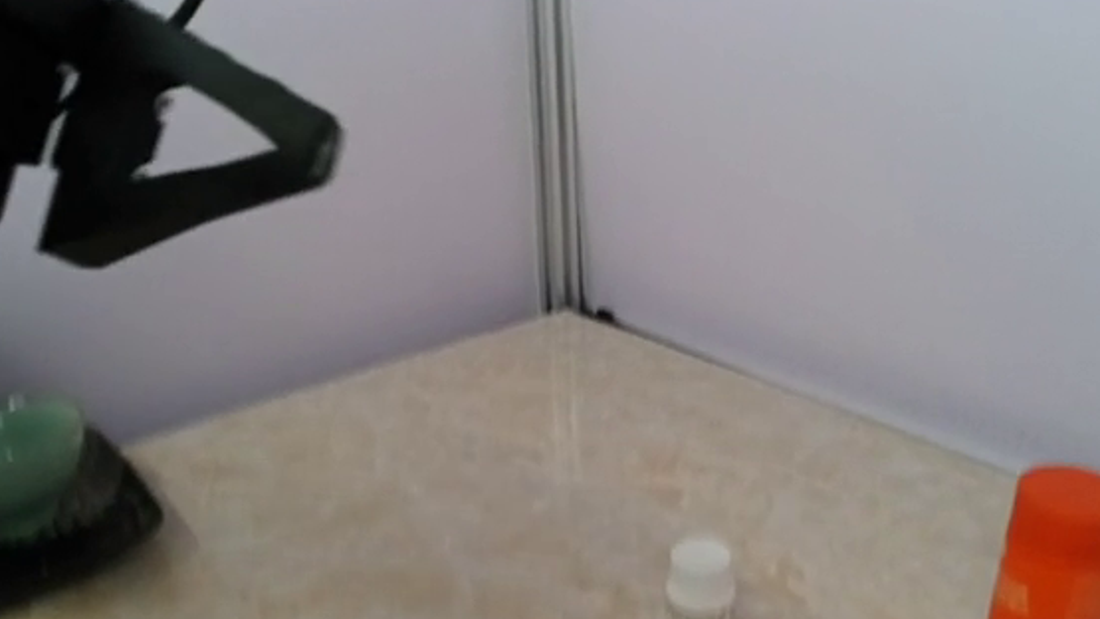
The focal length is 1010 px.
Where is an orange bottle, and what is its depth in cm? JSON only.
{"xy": [1069, 516], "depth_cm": 39.2}
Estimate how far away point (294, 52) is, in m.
0.78
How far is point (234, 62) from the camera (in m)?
0.22
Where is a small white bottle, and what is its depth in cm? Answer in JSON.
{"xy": [700, 580], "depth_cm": 46.3}
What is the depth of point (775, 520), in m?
0.61
